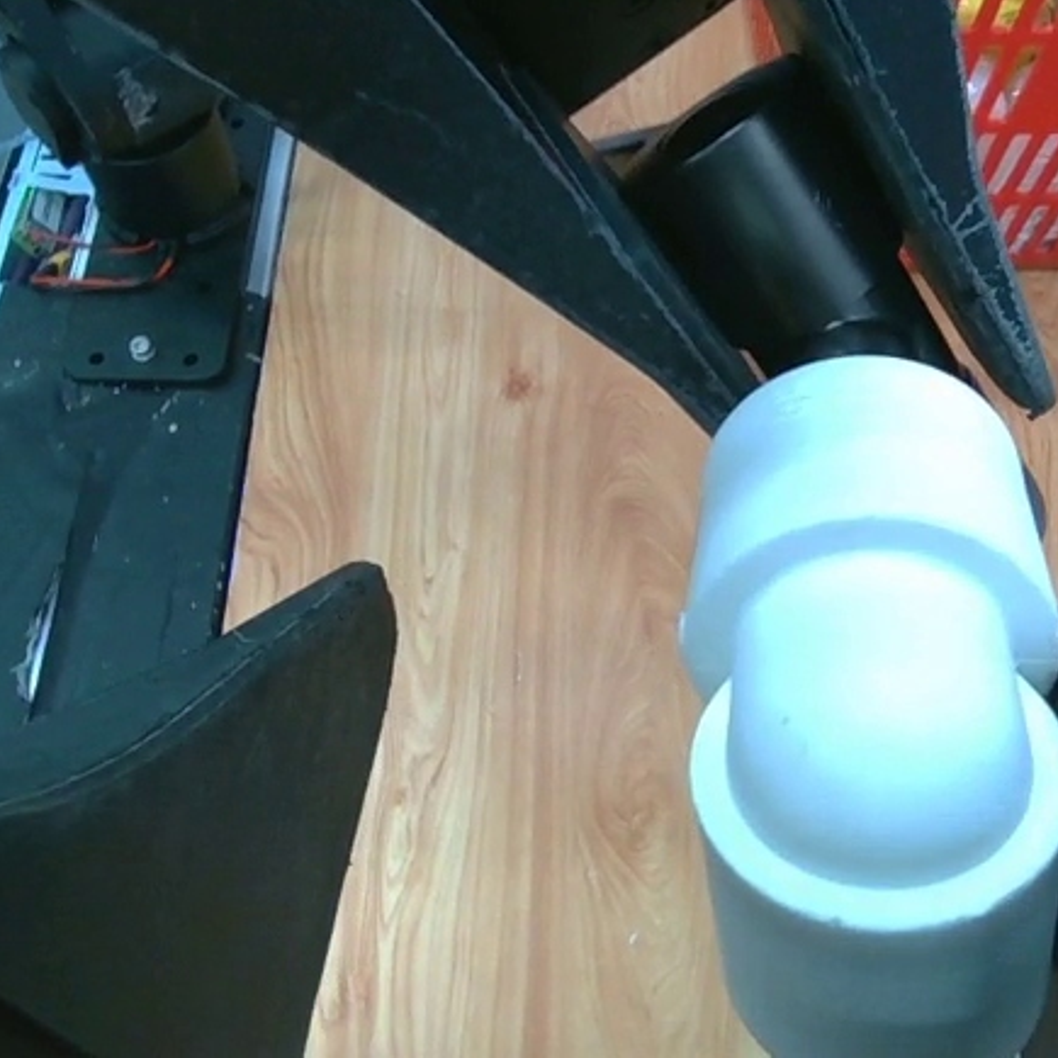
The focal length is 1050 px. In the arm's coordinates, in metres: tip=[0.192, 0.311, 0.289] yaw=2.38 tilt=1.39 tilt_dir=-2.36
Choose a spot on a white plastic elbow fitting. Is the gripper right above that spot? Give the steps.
White plastic elbow fitting: pixel (871, 618)
Spot straight below the gripper: (559, 874)
Gap right in the image: about 0.016 m
Gap up in the image: about -0.026 m (measured parallel to the ground, though from here the point appears above the landing spot)
Image right, in the arm's axes = (cos(yaw), sin(yaw)) = (cos(2.38), sin(2.38)) = (-0.724, 0.690)
Image up, in the arm's axes = (-sin(yaw), cos(yaw)) = (-0.690, -0.724)
Move = gap right * image right + gap up * image up = 0.016 * (-0.724, 0.690) + (-0.026) * (-0.690, -0.724) = (0.006, 0.030) m
Target = tip + move = (0.192, 0.311) + (0.006, 0.030) = (0.198, 0.341) m
Length of the move = sqrt(0.006^2 + 0.030^2) = 0.031 m
Lined up (within 0.02 m)? 0.031 >= 0.02, so no
